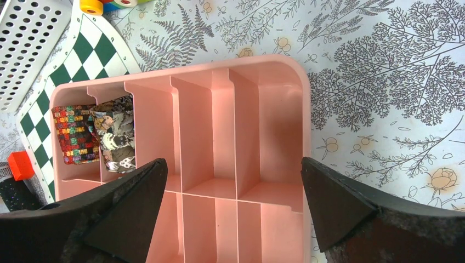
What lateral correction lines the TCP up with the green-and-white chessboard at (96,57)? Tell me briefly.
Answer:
Roughly 21.9cm to the left.
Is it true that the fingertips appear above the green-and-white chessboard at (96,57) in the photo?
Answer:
No.
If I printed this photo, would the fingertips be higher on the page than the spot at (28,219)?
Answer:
Yes.
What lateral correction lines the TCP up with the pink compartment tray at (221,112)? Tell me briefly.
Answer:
Roughly 1.5cm to the left.
